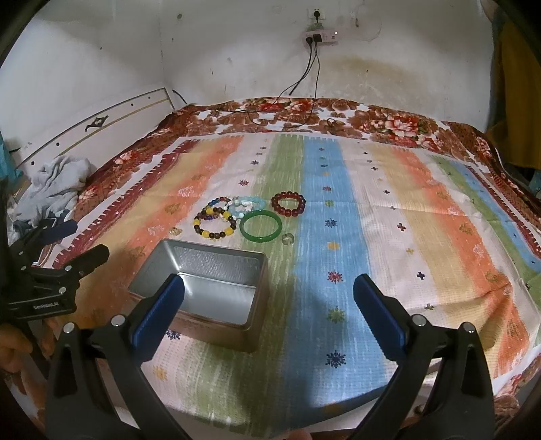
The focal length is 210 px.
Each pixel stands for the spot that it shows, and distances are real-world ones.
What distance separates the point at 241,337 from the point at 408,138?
0.991 m

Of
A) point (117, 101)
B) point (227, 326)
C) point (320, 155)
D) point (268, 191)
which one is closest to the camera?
point (227, 326)

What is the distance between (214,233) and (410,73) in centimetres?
123.6

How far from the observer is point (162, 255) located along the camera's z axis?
24.2 centimetres

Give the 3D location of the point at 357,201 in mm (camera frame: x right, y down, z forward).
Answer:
(181, -37, 408)

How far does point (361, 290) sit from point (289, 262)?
8.03 inches

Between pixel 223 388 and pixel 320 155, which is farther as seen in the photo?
pixel 320 155

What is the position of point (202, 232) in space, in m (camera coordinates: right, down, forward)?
(-0.120, 0.023, 0.350)

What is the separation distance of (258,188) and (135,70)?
1148 mm

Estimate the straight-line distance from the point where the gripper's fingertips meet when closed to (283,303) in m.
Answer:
0.137

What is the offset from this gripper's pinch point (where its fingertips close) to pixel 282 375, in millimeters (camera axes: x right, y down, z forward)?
(11, 127, 42)

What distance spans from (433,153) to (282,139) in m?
0.648

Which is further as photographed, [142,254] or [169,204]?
[169,204]

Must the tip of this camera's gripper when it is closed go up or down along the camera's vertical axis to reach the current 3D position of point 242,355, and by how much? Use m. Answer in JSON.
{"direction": "down", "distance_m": 0.114}

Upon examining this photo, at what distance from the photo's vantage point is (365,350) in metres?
0.182

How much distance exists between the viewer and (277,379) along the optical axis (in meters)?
0.169

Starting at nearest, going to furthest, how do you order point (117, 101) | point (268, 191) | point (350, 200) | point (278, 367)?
1. point (278, 367)
2. point (350, 200)
3. point (268, 191)
4. point (117, 101)

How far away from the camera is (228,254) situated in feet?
0.782

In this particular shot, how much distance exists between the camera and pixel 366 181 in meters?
0.466

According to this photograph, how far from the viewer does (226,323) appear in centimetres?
15.9

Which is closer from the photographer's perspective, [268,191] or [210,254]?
[210,254]

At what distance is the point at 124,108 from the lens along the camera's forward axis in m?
0.781

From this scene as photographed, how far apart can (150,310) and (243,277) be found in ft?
0.627

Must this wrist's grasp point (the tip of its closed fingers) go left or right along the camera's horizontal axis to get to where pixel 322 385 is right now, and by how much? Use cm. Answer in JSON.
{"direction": "right", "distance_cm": 5.2}

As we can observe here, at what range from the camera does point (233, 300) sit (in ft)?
0.824

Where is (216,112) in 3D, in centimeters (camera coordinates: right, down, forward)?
(-28.4, -56.7, 97.6)

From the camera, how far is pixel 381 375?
15.3cm
